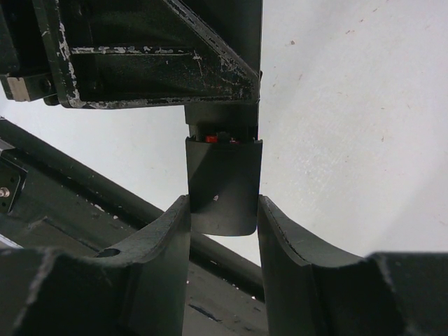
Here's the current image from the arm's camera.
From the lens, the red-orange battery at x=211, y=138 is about 13.7 cm away.
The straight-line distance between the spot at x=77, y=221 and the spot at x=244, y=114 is 33.2 cm.
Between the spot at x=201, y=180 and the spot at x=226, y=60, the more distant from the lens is the spot at x=201, y=180.
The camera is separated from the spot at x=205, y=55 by 11.8 cm.
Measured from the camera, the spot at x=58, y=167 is 36.5 cm away.
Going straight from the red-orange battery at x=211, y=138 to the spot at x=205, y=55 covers 3.9 cm.
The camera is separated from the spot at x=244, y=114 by 13.1 cm.
